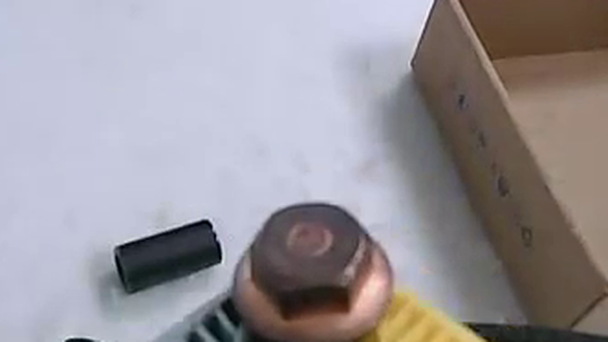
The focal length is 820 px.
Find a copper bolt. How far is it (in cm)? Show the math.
Pixel: (312, 286)
Edge pixels: (275, 341), (356, 220)
Size in the image = √((356 − 275)² + (341 − 220)²) = 146 px
True size ≈ 2.0 cm
Depth = focal length × true size ÷ size in the image = 820 × 2.0 ÷ 146 = 11.2 cm
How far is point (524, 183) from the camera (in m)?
0.340
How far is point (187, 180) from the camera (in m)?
0.368
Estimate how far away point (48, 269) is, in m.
0.330
